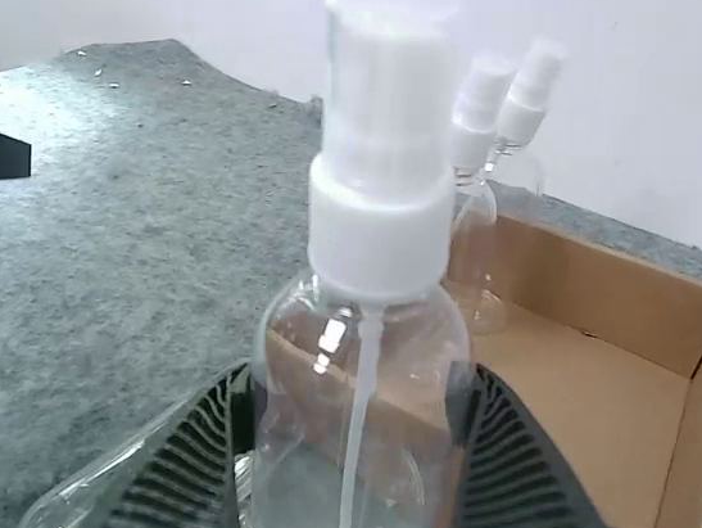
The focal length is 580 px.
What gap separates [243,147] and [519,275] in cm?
26.6

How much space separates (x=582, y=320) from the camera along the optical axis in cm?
30.3

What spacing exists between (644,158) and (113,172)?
37.5cm

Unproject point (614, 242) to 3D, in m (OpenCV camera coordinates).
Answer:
(0.182, -0.015, 0.393)

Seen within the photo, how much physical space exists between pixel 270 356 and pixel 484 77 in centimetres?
13.5

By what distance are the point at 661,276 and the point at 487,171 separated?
0.323 feet

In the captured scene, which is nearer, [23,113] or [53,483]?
[53,483]

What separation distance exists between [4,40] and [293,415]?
1.017m

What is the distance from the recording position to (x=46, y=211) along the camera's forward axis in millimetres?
374

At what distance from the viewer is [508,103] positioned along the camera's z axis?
0.790 feet

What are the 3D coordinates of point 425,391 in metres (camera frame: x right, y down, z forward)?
(0.015, 0.025, 0.113)

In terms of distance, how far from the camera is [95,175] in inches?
16.58

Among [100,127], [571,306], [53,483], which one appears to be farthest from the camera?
[100,127]

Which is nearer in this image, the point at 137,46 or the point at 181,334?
the point at 181,334

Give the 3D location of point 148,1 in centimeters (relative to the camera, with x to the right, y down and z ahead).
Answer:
(-22.7, -29.4, 66.3)

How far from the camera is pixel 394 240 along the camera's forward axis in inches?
3.75

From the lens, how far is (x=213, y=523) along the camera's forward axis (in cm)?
8.7

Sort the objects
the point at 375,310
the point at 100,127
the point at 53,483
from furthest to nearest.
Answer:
the point at 100,127
the point at 53,483
the point at 375,310

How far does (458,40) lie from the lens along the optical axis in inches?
17.52

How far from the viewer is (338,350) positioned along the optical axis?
109 millimetres

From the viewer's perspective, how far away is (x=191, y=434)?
0.332 ft

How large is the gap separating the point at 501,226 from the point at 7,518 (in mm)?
236

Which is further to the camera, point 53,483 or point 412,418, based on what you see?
point 53,483
